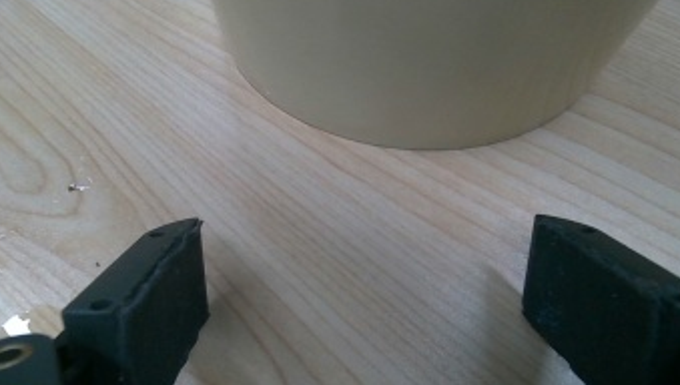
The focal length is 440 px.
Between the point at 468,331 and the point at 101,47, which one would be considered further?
the point at 101,47

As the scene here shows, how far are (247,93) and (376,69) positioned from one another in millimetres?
52

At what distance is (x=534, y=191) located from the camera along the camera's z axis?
122 mm

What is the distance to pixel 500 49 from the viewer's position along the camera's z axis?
0.317 ft

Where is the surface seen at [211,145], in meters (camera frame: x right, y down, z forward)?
(-0.038, -0.014, 0.128)

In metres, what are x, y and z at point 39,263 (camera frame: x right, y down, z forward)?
(-0.077, 0.018, 0.108)

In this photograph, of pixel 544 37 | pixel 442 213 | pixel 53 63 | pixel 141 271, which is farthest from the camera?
pixel 53 63

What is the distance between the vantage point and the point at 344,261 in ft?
0.361

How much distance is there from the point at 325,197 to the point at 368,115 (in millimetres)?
25

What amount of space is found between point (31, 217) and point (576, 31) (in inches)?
5.60

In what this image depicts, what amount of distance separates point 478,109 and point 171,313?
8.7cm

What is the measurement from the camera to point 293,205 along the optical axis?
0.388 feet

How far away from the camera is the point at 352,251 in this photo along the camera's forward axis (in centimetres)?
11.2

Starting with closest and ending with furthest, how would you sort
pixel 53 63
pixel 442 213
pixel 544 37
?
pixel 544 37 → pixel 442 213 → pixel 53 63

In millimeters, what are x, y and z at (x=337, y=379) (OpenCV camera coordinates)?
(0, 42, 95)

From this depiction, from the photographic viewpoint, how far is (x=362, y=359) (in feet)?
0.320

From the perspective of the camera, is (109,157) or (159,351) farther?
(109,157)

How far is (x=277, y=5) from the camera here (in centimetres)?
10.0

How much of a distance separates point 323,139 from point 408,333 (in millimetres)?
61

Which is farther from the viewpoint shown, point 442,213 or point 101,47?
point 101,47

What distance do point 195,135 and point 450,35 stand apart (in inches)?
3.06

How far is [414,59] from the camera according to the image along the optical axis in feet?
0.324

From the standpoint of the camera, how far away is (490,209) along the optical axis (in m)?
0.119
